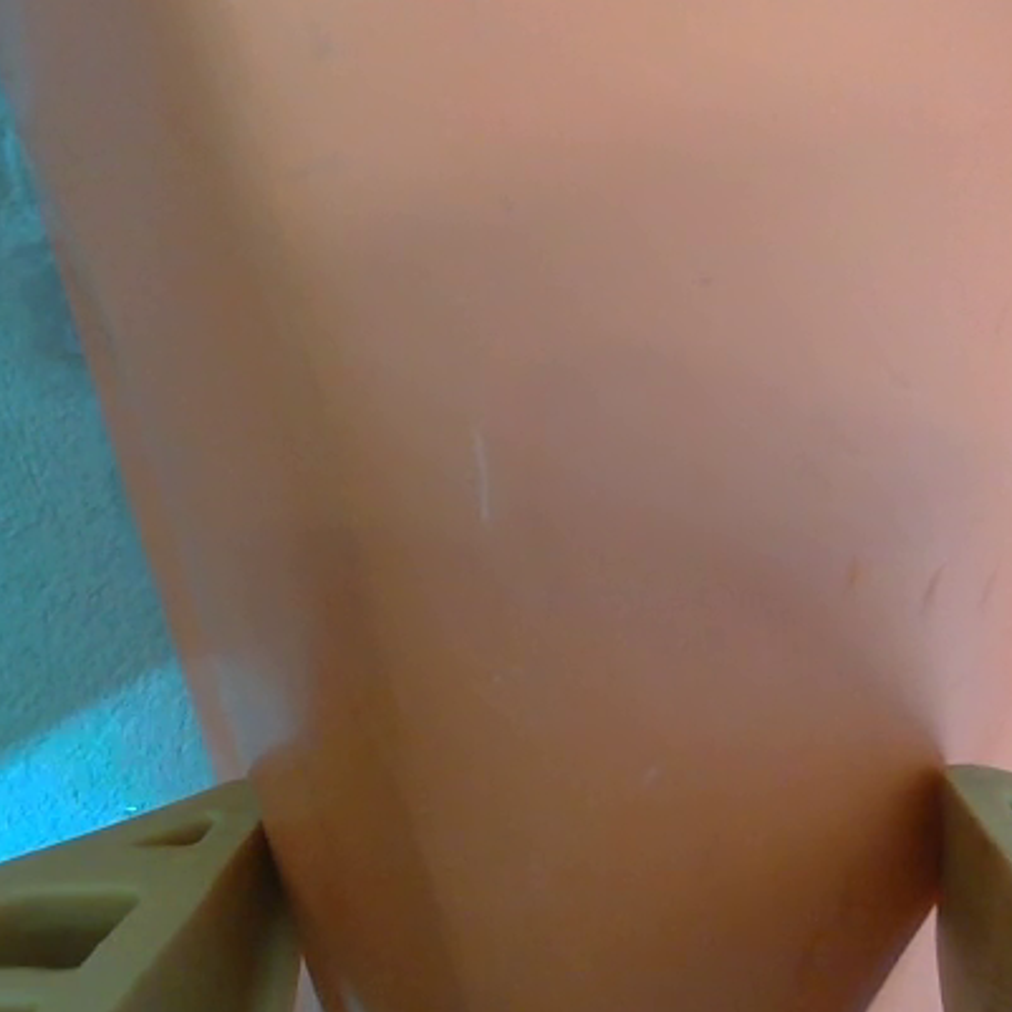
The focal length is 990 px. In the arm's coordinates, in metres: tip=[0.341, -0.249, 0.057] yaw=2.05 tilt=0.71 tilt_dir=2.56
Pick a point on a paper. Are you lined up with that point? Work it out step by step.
Paper: at (682, 367)
Going straight down, the gripper lands at: (604, 819)
Error right in the picture ≈ -0.010 m, ignoring height (the point only appears right of the landing spot because of the viewpoint)
Error up in the picture ≈ 0.044 m
Picture right, in the arm's axes = (cos(yaw), sin(yaw)) = (cos(2.05), sin(2.05)) = (-0.461, 0.887)
Picture up, in the arm's axes = (-sin(yaw), cos(yaw)) = (-0.887, -0.461)
Move = error right × picture right + error up × picture up = -0.010 × (-0.461, 0.887) + 0.044 × (-0.887, -0.461) = (-0.034, -0.029) m
New position = tip + move = (0.341, -0.249) + (-0.034, -0.029) = (0.307, -0.278) m
Length of the move = √((-0.034)² + (-0.029)²) = 0.045 m
Lined up (within 0.02 m)? 0.045 ≥ 0.02, so no
